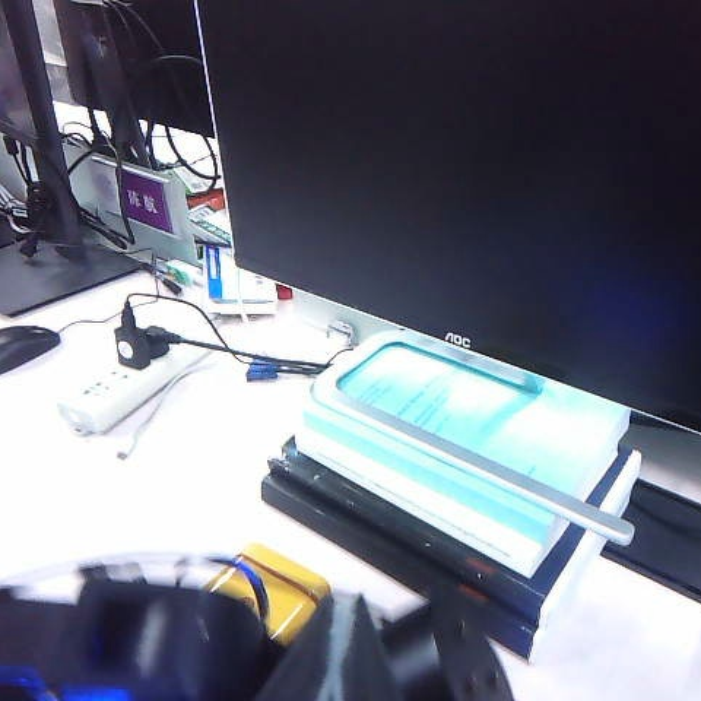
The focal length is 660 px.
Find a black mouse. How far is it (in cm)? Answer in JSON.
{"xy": [10, 346], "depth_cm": 84.8}
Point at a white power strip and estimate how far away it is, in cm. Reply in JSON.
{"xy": [111, 397], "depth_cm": 75.1}
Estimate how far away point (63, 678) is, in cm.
20.8
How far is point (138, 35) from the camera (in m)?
1.021
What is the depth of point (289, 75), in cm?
53.0
